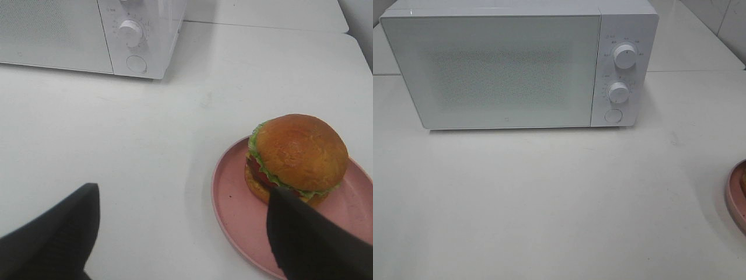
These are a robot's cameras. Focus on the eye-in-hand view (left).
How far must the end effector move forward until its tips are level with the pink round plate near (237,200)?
Around 213 mm.

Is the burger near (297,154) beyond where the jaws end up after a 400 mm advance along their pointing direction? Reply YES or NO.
NO.

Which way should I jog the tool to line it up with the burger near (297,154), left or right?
Right.

